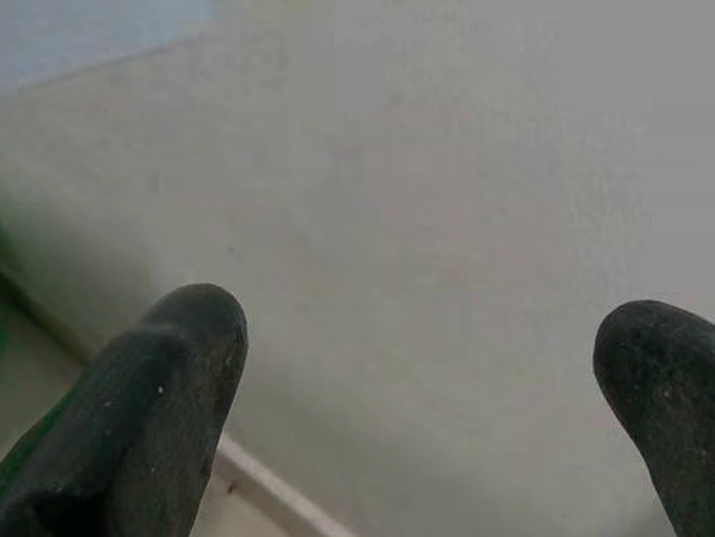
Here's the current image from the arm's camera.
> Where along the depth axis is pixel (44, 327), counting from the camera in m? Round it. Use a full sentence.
From the lens, pixel (44, 327) is about 0.90 m away.
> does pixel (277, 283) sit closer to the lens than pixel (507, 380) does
no
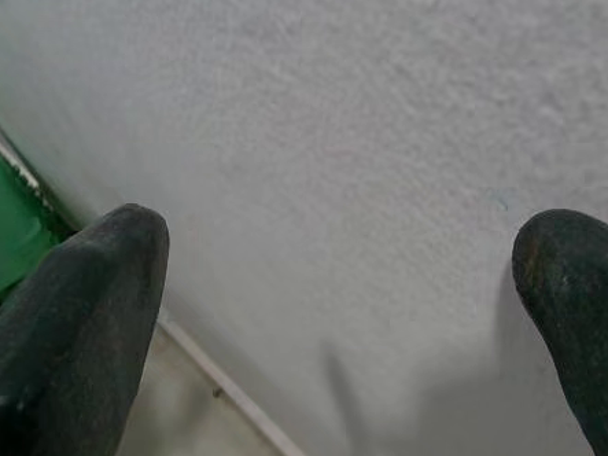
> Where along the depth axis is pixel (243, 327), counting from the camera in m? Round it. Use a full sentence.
From the lens, pixel (243, 327) is about 0.43 m away.
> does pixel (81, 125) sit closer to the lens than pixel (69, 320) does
no
